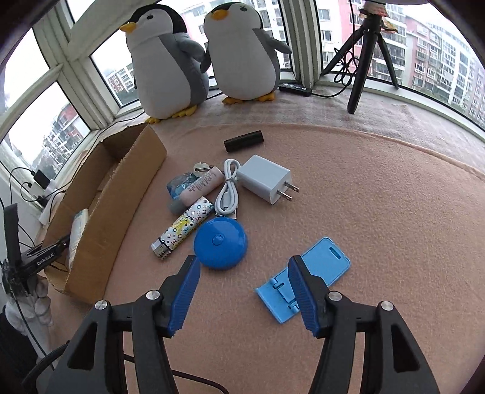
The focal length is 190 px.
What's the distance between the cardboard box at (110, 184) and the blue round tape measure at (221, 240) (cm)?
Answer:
14.6 centimetres
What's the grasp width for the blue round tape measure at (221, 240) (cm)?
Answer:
4.9 centimetres
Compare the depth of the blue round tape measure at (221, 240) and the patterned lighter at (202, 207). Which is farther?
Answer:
the patterned lighter
